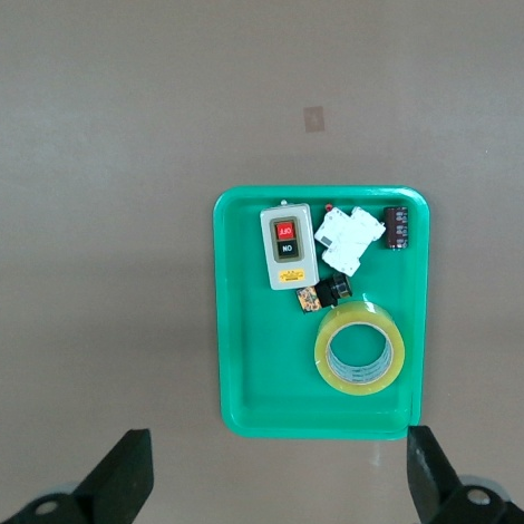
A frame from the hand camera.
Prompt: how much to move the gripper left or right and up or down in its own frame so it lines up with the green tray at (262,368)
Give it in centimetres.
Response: left by 5 centimetres, then down by 11 centimetres

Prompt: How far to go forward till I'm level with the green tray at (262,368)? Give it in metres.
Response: 0.42 metres

